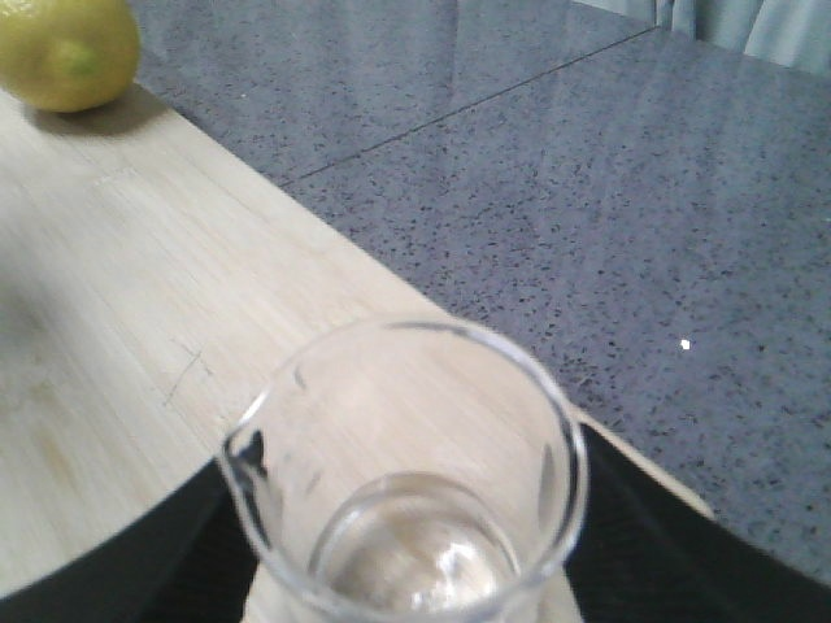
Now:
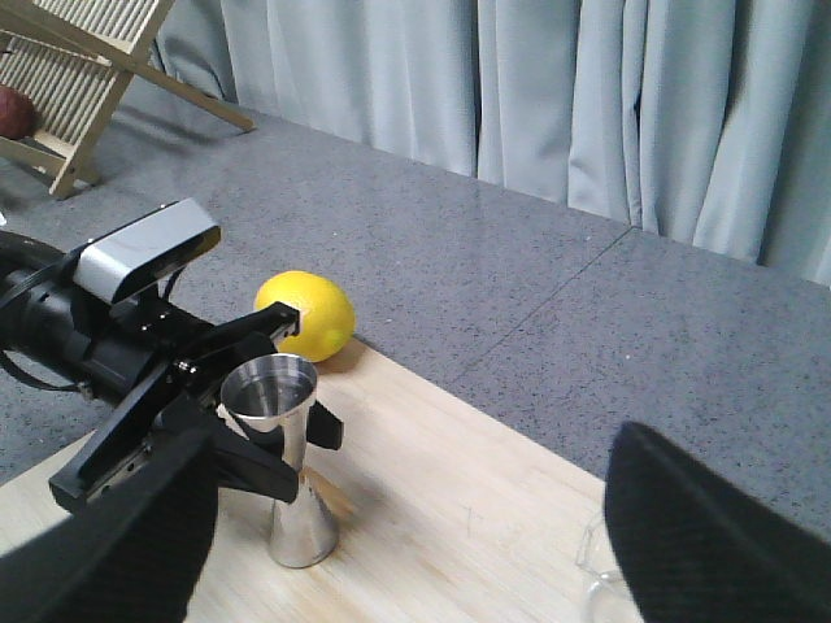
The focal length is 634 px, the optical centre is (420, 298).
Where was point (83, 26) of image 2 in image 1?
out of view
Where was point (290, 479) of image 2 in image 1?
moved
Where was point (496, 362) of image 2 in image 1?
[381, 161]
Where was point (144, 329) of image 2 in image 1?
moved
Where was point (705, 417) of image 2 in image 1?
[713, 268]
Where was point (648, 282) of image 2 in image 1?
[663, 87]
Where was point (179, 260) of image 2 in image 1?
moved
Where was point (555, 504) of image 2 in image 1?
[369, 366]
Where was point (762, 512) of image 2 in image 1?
on the gripper
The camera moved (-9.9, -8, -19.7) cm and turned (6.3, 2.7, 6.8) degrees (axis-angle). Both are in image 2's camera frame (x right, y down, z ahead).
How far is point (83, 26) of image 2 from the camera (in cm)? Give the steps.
Same point in image 1: out of view, so can't triangulate
Depth by eye ≈ 90.2 cm
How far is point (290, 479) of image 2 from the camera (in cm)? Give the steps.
Same point in image 1: it moved, so can't triangulate
Depth by eye ≈ 30.8 cm
